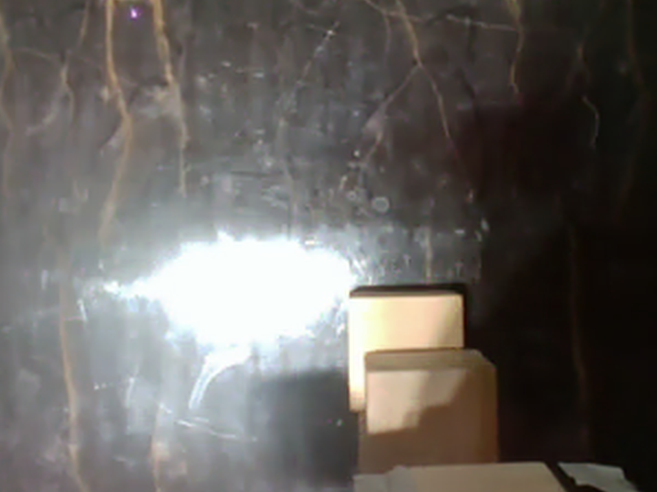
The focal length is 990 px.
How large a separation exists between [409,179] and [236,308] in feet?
0.204

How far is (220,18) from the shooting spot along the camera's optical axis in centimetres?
28.5

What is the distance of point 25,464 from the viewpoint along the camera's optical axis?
0.287 metres

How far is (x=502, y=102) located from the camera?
0.284 metres

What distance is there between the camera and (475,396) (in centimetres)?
22.5

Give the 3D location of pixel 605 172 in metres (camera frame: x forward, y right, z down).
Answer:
(0.283, 0.078, -0.021)

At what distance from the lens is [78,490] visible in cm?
28.7

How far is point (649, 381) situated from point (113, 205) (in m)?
0.161

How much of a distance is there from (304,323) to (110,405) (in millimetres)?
61

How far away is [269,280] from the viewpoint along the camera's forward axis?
28.5 centimetres

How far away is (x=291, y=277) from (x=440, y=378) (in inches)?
2.88

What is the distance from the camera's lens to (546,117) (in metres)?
0.284

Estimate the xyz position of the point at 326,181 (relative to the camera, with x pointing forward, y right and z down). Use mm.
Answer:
(285, -1, -19)

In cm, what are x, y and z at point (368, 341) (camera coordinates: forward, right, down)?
(25.3, 1.0, 2.4)

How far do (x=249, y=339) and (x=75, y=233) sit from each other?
5.9 cm

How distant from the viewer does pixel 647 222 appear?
0.929 feet

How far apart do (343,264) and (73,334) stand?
8.1 cm

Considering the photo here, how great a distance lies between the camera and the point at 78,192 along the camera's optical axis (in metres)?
0.286

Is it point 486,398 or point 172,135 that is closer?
point 486,398

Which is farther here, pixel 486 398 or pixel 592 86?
pixel 592 86

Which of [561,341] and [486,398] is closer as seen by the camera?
[486,398]
